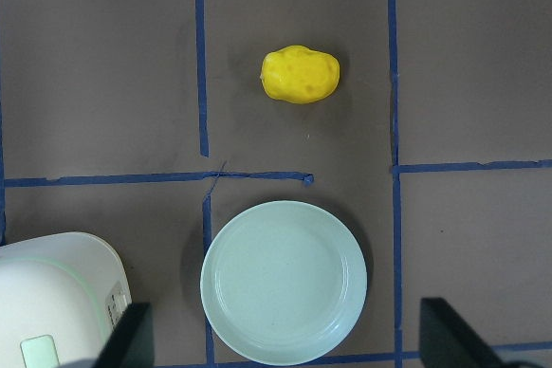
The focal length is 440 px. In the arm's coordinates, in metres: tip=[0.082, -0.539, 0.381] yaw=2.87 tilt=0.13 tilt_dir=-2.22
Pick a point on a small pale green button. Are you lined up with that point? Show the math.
Small pale green button: pixel (41, 358)
Going straight down, the gripper lands at: (247, 207)
Error right in the image ≈ -0.172 m
Error up in the image ≈ -0.101 m
Image right, in the arm's axes = (cos(yaw), sin(yaw)) = (cos(2.87), sin(2.87)) = (-0.963, 0.268)
Image up, in the arm's axes = (-sin(yaw), cos(yaw)) = (-0.268, -0.963)
Move = error right × image right + error up × image up = -0.172 × (-0.963, 0.268) + (-0.101) × (-0.268, -0.963) = (0.193, 0.051) m
New position = tip + move = (0.082, -0.539) + (0.193, 0.051) = (0.275, -0.488) m
Distance to move = √(0.193² + 0.051²) = 0.200 m
Lined up (within 0.02 m)? 0.200 ≥ 0.02, so no
